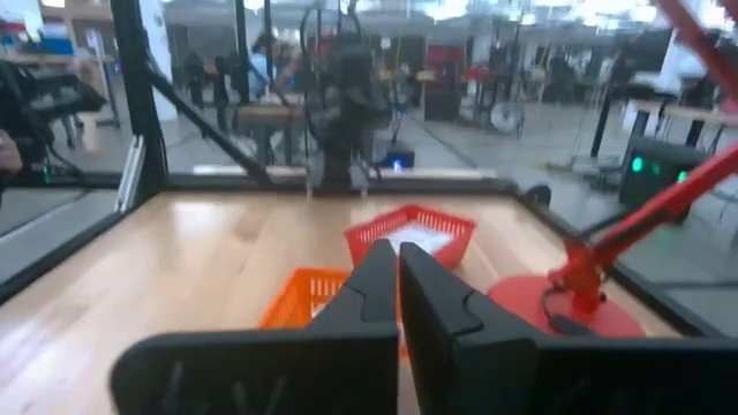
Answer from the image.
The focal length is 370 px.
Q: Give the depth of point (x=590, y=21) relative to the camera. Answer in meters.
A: 3.896 meters.
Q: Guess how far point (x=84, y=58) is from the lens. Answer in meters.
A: 4.121 meters.
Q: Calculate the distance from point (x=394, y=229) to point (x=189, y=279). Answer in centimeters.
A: 27.4 centimeters.
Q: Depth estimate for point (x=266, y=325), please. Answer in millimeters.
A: 309 millimeters.
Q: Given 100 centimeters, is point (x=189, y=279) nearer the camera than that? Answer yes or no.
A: Yes.
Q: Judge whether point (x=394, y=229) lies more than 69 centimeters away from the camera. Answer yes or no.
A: No.
